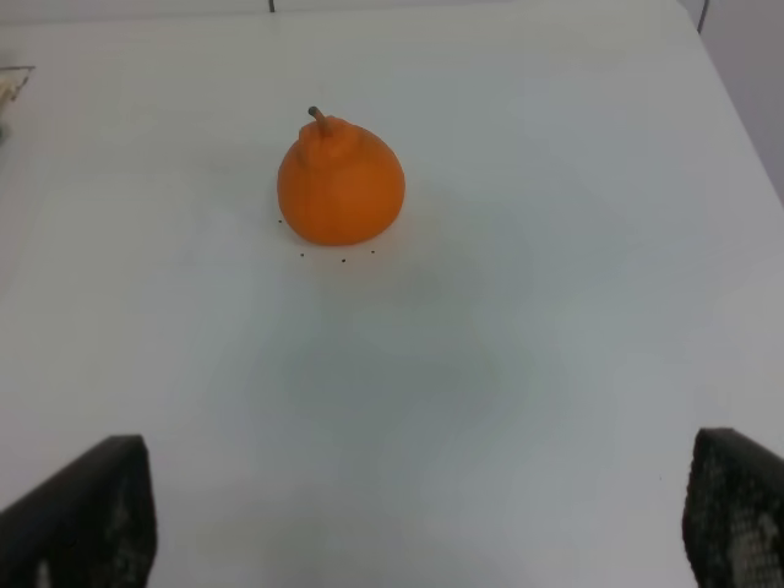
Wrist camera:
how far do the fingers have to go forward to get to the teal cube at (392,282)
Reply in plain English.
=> I can't spot any teal cube.
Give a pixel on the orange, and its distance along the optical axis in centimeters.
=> (341,184), 46.3 cm
